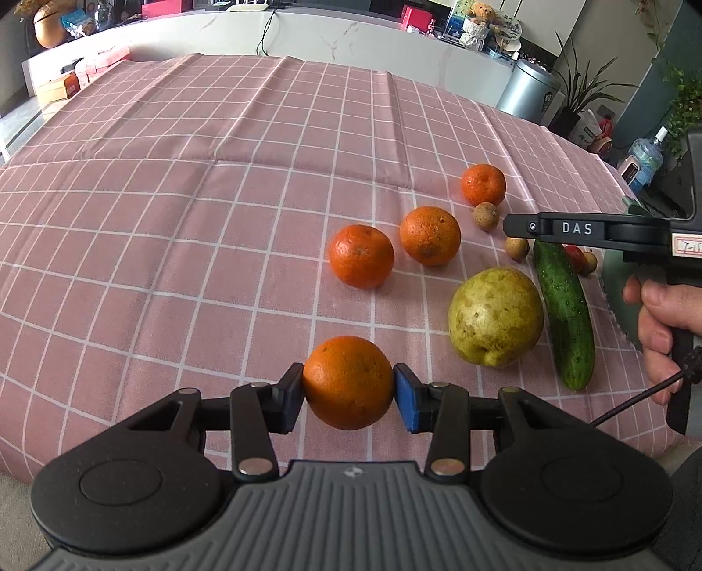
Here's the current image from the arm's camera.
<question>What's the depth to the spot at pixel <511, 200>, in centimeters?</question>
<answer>33.6 cm</answer>
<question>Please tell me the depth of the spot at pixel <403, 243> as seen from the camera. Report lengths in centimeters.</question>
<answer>24.3 cm</answer>
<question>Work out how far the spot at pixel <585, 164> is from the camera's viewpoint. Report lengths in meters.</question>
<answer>0.494 m</answer>
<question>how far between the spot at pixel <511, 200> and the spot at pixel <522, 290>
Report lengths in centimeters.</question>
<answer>20.7 cm</answer>
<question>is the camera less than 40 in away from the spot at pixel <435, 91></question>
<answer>Yes</answer>
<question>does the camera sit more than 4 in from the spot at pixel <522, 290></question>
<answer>Yes</answer>
